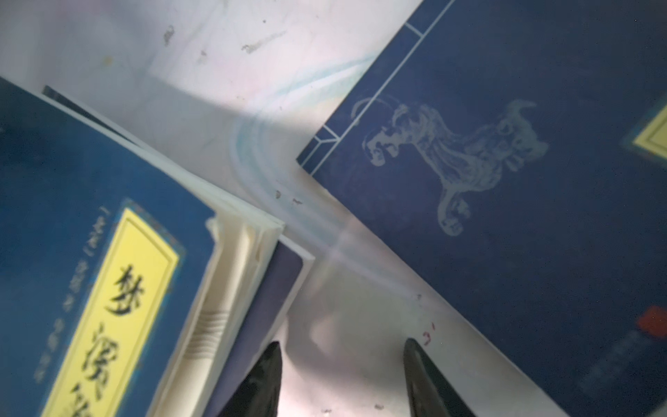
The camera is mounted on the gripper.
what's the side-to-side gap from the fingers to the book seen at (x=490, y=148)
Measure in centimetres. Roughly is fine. It's 6 centimetres right.
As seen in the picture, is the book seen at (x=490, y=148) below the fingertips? No.
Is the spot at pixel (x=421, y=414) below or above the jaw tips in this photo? In the photo, the spot at pixel (x=421, y=414) is below the jaw tips.
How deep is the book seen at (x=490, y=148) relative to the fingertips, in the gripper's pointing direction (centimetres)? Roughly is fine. 3 centimetres along the approach axis.
